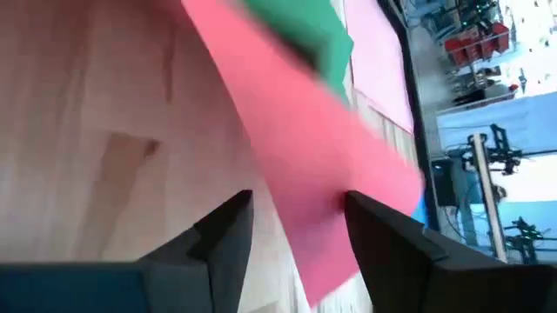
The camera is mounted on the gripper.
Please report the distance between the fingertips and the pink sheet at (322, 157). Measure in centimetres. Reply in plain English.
Distance from the claw tips to the pink sheet at (322, 157) is estimated at 1.9 cm.
